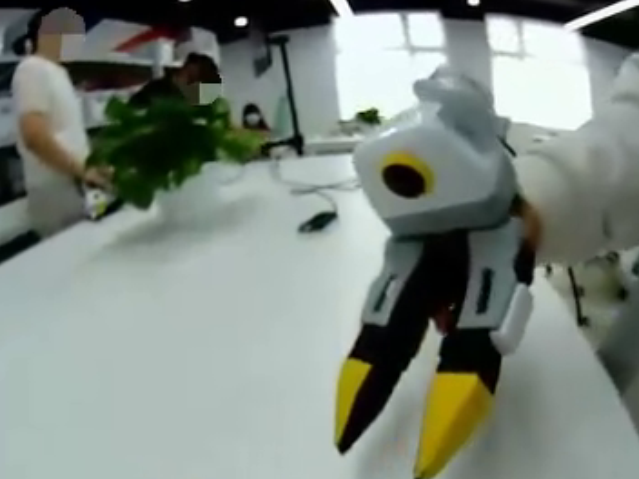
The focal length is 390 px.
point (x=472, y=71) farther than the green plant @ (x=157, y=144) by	3776 mm
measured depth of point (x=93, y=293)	484 mm
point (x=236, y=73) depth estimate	4964 mm
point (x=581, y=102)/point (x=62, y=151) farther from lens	Point (x=581, y=102)
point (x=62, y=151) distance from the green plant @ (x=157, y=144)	676 mm
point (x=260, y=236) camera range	639 mm
